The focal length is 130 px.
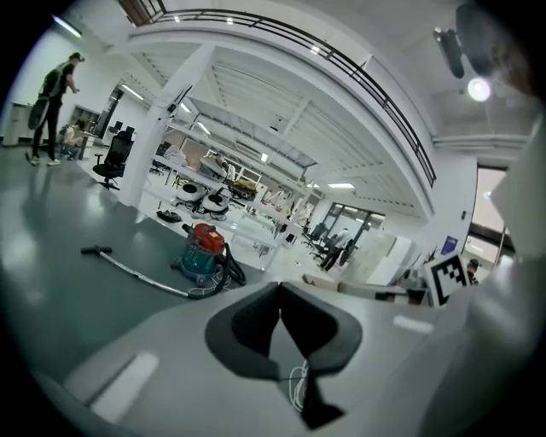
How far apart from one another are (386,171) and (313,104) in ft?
6.48

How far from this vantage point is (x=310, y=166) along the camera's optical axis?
186.3cm

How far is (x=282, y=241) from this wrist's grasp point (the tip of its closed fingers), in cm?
156.8

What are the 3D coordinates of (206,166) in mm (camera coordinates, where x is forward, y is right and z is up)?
(1506, -912, 697)

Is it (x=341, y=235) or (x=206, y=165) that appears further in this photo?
(x=341, y=235)

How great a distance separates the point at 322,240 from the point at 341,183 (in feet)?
7.33

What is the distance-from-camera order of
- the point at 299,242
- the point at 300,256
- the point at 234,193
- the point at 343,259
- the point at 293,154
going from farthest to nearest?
the point at 299,242, the point at 300,256, the point at 343,259, the point at 293,154, the point at 234,193

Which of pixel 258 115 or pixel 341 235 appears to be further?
pixel 341 235

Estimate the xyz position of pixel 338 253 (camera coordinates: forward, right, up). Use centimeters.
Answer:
(343.7, 182.2, -99.5)

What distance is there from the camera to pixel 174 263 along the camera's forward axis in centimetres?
90.2

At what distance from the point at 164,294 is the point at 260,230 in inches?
60.75

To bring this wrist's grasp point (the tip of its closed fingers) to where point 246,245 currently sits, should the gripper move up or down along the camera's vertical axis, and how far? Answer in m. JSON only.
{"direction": "down", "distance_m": 0.458}

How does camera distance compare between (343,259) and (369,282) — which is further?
(343,259)

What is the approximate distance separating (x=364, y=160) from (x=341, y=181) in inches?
58.99

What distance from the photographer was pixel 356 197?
491.8 centimetres

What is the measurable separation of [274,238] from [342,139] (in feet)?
8.28

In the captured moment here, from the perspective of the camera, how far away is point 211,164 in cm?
153.5

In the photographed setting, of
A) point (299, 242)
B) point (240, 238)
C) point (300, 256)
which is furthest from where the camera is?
point (299, 242)

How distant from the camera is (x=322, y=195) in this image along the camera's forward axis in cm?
487.6

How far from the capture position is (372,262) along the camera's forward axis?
2.89 m

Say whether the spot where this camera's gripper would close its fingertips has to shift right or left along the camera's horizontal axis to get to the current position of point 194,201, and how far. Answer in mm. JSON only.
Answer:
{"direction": "left", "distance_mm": 1025}

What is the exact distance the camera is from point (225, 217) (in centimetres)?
161.1

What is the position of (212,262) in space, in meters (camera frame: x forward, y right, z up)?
(1.007, -0.543, -0.376)

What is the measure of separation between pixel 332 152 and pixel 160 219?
12.997 feet

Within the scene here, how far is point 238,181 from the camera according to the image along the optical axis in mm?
1454

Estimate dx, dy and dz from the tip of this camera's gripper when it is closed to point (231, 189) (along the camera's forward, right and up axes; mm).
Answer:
(1283, -502, 391)

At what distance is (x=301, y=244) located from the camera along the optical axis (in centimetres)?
480.5
